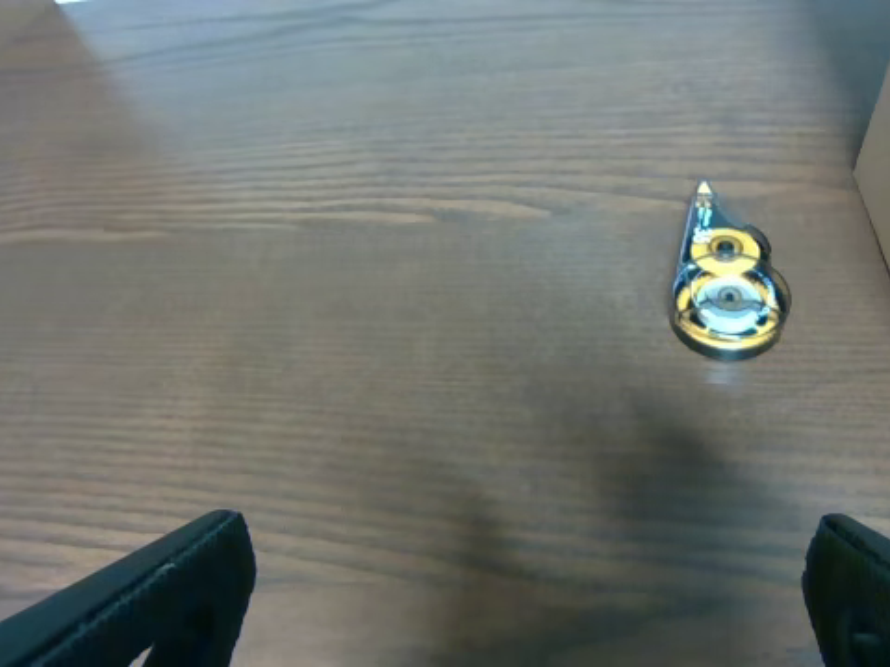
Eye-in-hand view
Q: Planning a pinch grasp: is the black correction-tape dispenser at (731, 295) narrower than the 1.8 cm finger gap? Yes or no?
A: No
